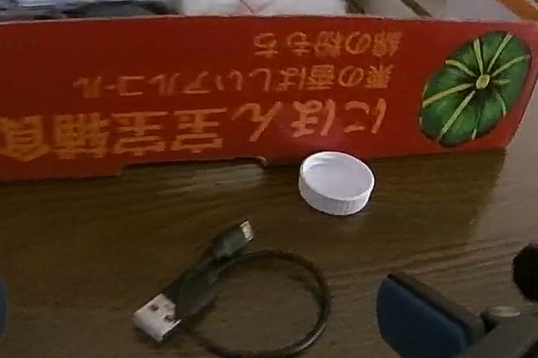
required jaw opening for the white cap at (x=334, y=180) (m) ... 0.03
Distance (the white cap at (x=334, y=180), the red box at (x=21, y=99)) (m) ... 0.13
